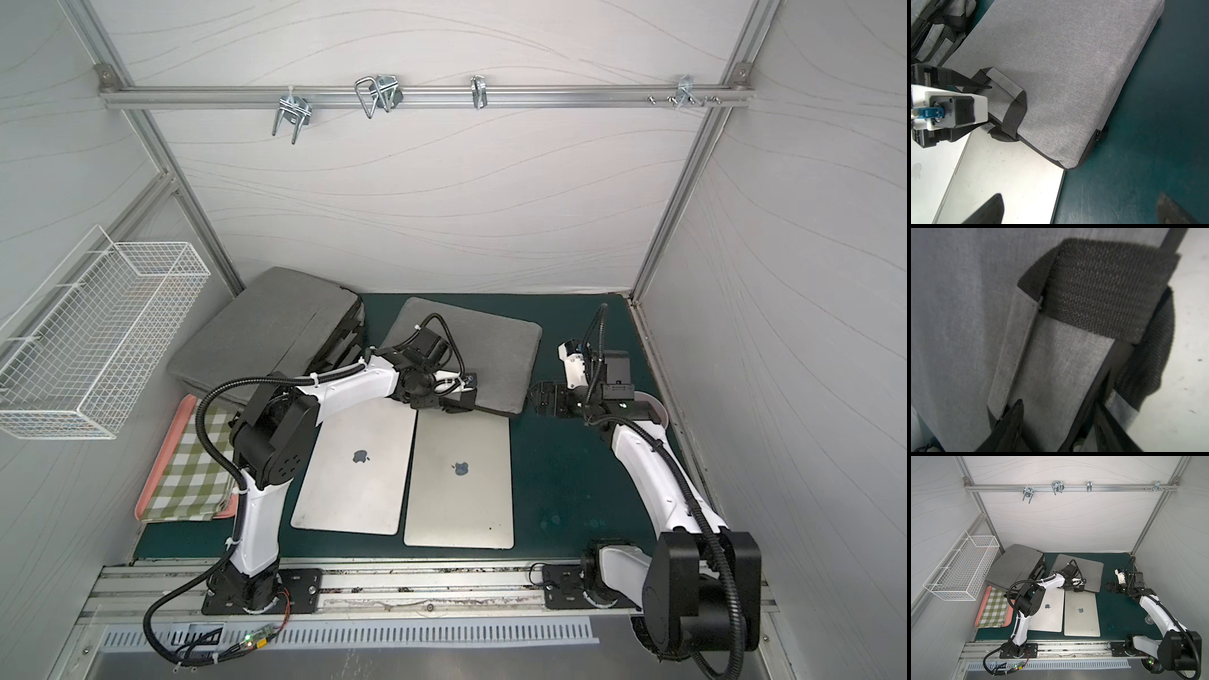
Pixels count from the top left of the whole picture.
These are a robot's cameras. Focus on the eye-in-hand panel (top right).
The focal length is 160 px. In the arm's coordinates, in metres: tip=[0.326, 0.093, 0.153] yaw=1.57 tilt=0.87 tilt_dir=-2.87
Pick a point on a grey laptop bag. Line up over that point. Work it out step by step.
Grey laptop bag: at (1066, 56)
Spot straight below the gripper: (1108, 189)
Error right in the picture ≈ -0.050 m
Error up in the picture ≈ 0.191 m
Picture right, in the arm's axes = (cos(yaw), sin(yaw)) = (cos(1.57), sin(1.57)) = (0.001, 1.000)
Picture up, in the arm's axes = (-sin(yaw), cos(yaw)) = (-1.000, 0.001)
Move = error right × picture right + error up × picture up = -0.050 × (0.001, 1.000) + 0.191 × (-1.000, 0.001) = (-0.191, -0.050) m
Target = tip + move = (0.326, 0.093) + (-0.191, -0.050) = (0.135, 0.043) m
Distance to move = √((-0.191)² + (-0.050)²) = 0.197 m
Lined up before the move (within 0.02 m)? 0.197 ≥ 0.02, so no
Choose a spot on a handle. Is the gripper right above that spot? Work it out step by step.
Handle: at (1006, 83)
Spot straight below the gripper: (1108, 189)
Error right in the picture ≈ -0.155 m
Error up in the picture ≈ 0.155 m
Picture right, in the arm's axes = (cos(yaw), sin(yaw)) = (cos(1.57), sin(1.57)) = (0.001, 1.000)
Picture up, in the arm's axes = (-sin(yaw), cos(yaw)) = (-1.000, 0.001)
Move = error right × picture right + error up × picture up = -0.155 × (0.001, 1.000) + 0.155 × (-1.000, 0.001) = (-0.155, -0.155) m
Target = tip + move = (0.326, 0.093) + (-0.155, -0.155) = (0.171, -0.062) m
Distance to move = √((-0.155)² + (-0.155)²) = 0.219 m
Lined up (within 0.02 m)? 0.219 ≥ 0.02, so no
